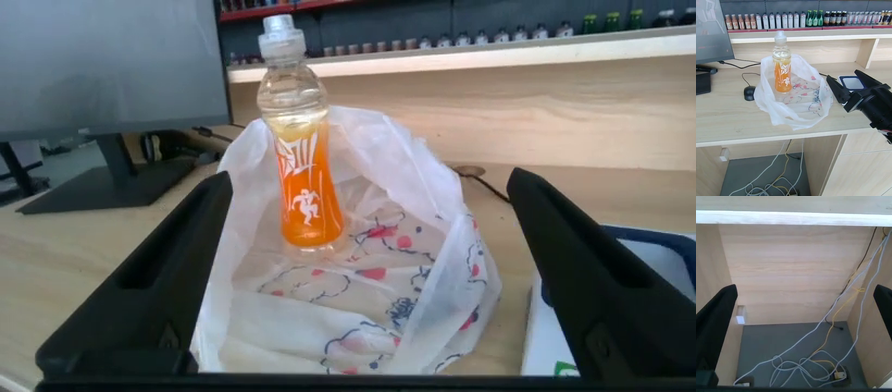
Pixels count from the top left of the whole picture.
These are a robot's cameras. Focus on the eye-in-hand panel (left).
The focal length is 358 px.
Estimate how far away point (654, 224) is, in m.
0.390
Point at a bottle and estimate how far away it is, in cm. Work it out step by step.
Pixel: (296, 147)
Endpoints: (274, 136), (329, 126)
Apparent size = sqrt((329 - 274)**2 + (136 - 126)**2) = 56 px
True size ~ 5.4 cm
Distance = focal length * true size / apparent size = 358 * 5.4 / 56 = 34.5 cm
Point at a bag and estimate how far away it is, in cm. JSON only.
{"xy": [359, 294], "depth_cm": 33.4}
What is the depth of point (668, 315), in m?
0.067
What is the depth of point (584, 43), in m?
0.381
